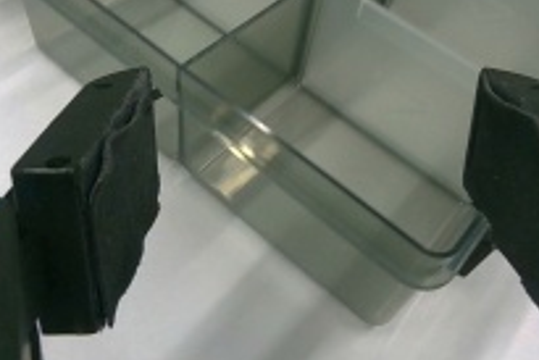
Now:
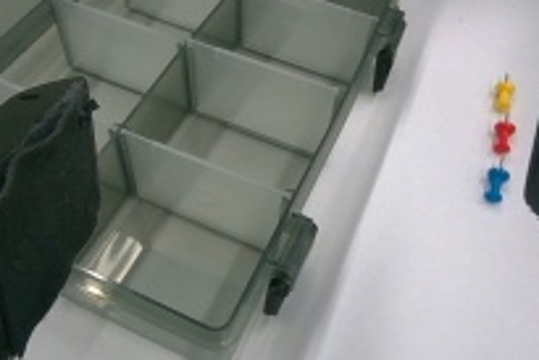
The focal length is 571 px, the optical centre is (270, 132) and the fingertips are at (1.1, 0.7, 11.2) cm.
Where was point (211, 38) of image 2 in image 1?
out of view
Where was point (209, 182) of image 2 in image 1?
[415, 76]
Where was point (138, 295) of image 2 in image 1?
[315, 170]
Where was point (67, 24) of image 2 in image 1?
out of view
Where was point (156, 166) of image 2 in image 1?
[350, 37]
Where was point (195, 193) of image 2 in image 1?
[388, 89]
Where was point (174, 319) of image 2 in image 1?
[367, 223]
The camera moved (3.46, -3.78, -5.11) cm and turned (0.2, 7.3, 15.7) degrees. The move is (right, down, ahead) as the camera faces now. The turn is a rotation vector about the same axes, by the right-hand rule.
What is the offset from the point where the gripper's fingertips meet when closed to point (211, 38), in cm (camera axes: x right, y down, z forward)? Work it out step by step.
Match in image 1: out of view, so can't triangulate
Depth by eye ≈ 24.4 cm
Right of the camera = (x − centre x) × depth ÷ focal length = (211 − 270) × 24.4 ÷ 571 = -2.5 cm
Down from the camera = (y − centre y) × depth ÷ focal length = (38 − 132) × 24.4 ÷ 571 = -4.0 cm
Offset = (right, down, depth) − fingertips = (-2.5, -4.0, 24.4) − (1.1, 0.7, 11.2) = (-3.6, -4.7, 13.2) cm
Would closing now pinch that exact spot? no
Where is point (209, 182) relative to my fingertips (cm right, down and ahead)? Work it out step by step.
Match in image 1: (415, 76)
Lens distortion: small
Without the rotation = (415, 76) rotated by (-0.2, -7.3, -15.7) degrees = (321, 53)
Parallax in y = 53 − 182 = -129 px
Pixels from centre = 53 − 132 = -79 px
Depth = (focal length × move down − pixels from centre × move ahead) ÷ parallax = (571 × (-3.78) − (-79) × (-5.11)) ÷ (-129) = (-2158.38 − 403.69) ÷ (-129) = -2562.07 ÷ (-129) = 19.9 cm
Right of the camera = (x − centre x) × depth ÷ focal length = (209 − 270) × 19.9 ÷ 571 = -2.1 cm
Down from the camera = (y − centre y) × depth ÷ focal length = (182 − 132) × 19.9 ÷ 571 = 1.7 cm
Offset = (right, down, depth) − fingertips = (-2.1, 1.7, 19.9) − (1.1, 0.7, 11.2) = (-3.2, 1.0, 8.7) cm
Would closing now pinch that exact spot? no
